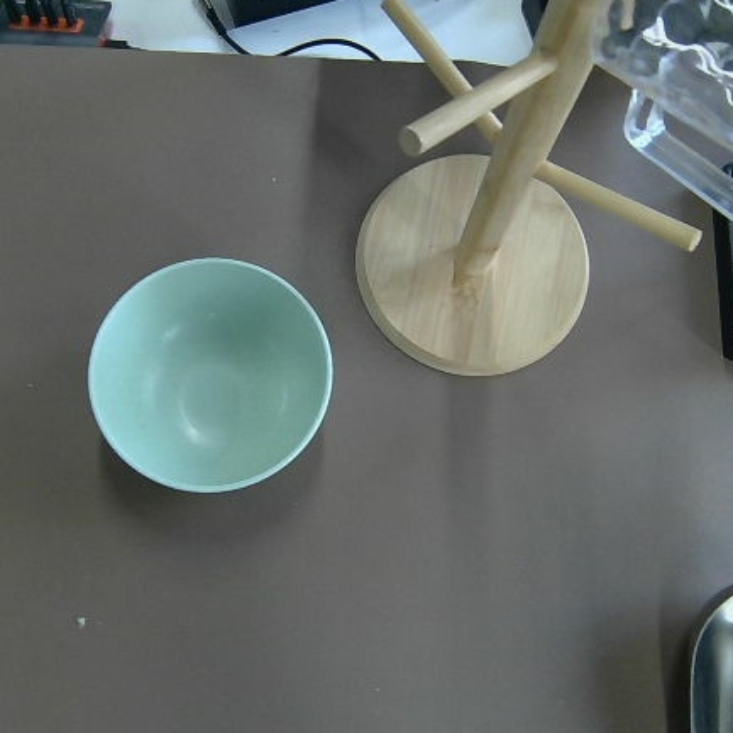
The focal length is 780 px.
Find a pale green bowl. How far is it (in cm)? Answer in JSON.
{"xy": [209, 378], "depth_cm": 48.0}
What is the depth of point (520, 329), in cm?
49.3
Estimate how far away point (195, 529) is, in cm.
46.9
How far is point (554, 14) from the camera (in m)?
0.283
